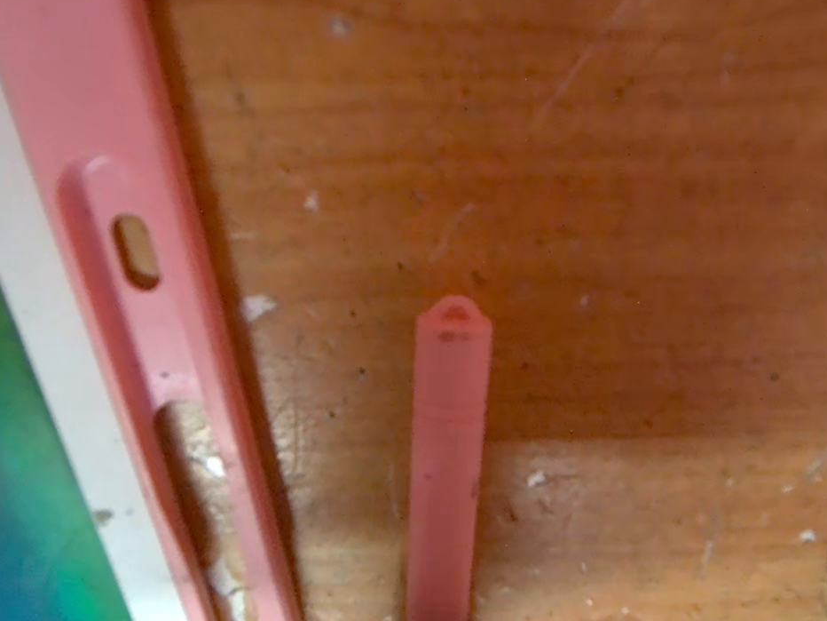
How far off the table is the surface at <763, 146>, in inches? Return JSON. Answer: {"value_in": 0.0}
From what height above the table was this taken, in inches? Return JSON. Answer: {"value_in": 2.9}
